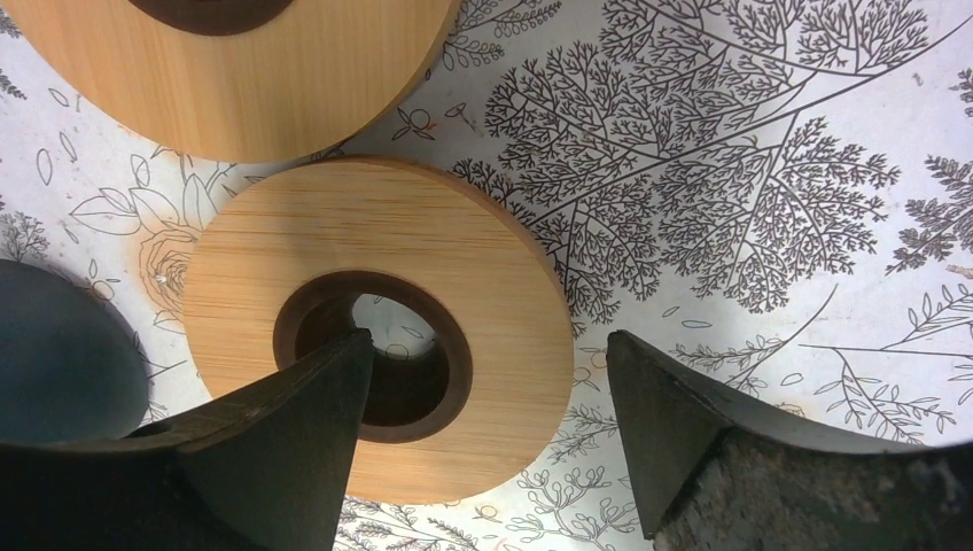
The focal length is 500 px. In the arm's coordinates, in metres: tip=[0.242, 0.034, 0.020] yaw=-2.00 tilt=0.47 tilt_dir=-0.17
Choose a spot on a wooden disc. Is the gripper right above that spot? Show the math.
Wooden disc: pixel (255, 96)
Going straight down, the gripper lands at: (488, 342)
Gap right in the picture ~ -0.055 m
Gap up in the picture ~ 0.069 m
Picture right, in the arm's axes = (cos(yaw), sin(yaw)) = (cos(-2.00), sin(-2.00)) = (-0.416, -0.909)
Picture up, in the arm's axes = (-sin(yaw), cos(yaw)) = (0.909, -0.416)
Move = gap right * picture right + gap up * picture up = -0.055 * (-0.416, -0.909) + 0.069 * (0.909, -0.416) = (0.086, 0.021) m
Target = tip + move = (0.242, 0.034) + (0.086, 0.021) = (0.328, 0.055) m
Length of the move = sqrt(0.086**2 + 0.021**2) = 0.089 m
Lined up (within 0.02 m)? 0.089 >= 0.02, so no
